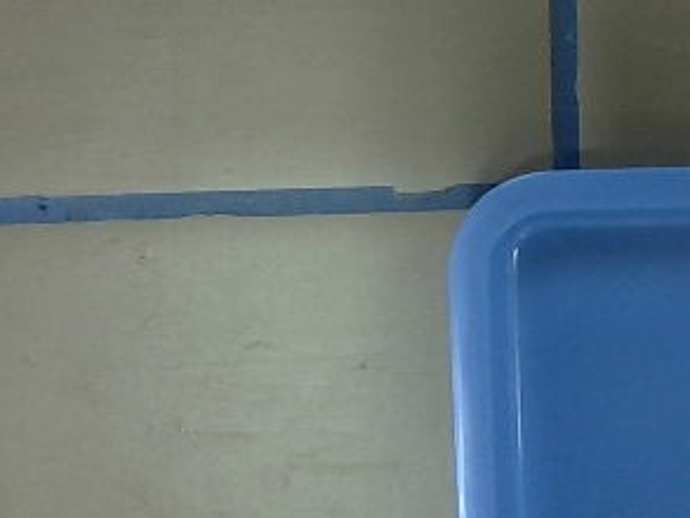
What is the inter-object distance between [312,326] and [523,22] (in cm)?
13.9

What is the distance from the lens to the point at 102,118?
16.29 inches

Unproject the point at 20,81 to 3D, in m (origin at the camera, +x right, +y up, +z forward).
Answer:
(-0.119, 0.066, 0.415)

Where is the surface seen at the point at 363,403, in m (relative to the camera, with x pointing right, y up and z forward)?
(0.008, -0.056, 0.424)

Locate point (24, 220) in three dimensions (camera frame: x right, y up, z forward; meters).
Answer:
(-0.120, 0.015, 0.425)

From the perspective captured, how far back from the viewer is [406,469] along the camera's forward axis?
1.403 feet

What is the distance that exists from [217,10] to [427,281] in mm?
126

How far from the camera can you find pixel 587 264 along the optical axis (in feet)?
1.316

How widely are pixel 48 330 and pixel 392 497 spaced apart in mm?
147

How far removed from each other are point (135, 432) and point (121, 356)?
1.21 inches

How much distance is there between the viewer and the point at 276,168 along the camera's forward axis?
40.9cm

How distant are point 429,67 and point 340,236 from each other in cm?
7.2

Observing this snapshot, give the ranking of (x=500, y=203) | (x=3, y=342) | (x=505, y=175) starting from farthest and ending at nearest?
(x=3, y=342), (x=505, y=175), (x=500, y=203)

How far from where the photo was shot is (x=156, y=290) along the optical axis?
1.394 feet

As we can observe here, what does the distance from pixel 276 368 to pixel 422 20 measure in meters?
0.143

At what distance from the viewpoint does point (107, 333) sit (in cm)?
43.1

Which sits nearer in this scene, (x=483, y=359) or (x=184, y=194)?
(x=483, y=359)

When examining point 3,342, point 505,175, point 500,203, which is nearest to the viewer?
point 500,203

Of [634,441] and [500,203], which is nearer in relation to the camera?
[500,203]

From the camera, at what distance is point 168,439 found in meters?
0.437

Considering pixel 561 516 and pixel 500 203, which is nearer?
pixel 500 203

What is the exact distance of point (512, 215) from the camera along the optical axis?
370 millimetres

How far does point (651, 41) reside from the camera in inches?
15.08
